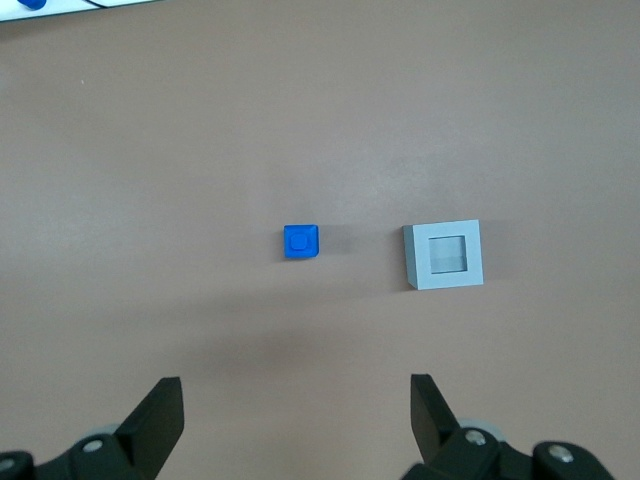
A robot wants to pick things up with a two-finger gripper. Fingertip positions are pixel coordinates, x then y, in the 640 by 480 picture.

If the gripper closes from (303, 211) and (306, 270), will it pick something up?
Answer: Yes

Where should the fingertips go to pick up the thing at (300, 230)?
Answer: [[279, 241], [324, 240]]

